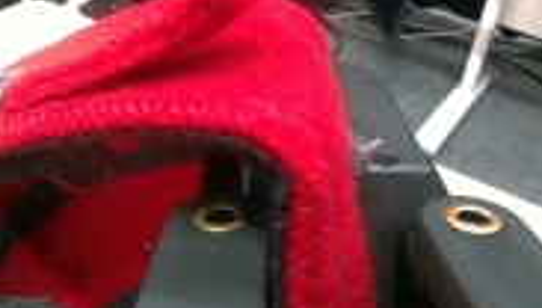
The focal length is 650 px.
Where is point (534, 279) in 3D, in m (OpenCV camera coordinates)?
(0.025, 0.012, 0.065)

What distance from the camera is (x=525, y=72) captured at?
6.800ft

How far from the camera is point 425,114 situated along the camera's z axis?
182.0 cm

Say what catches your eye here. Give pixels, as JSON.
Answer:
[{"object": "red cap", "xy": [211, 75]}]

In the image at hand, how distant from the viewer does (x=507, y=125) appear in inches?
71.74

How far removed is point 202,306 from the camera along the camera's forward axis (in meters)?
0.062

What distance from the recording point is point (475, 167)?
1644mm

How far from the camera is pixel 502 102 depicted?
1914 millimetres

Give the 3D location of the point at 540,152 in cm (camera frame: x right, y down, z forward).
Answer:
(71.0, -0.8, 173.7)

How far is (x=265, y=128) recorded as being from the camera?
0.073 meters

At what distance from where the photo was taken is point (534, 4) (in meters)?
1.691
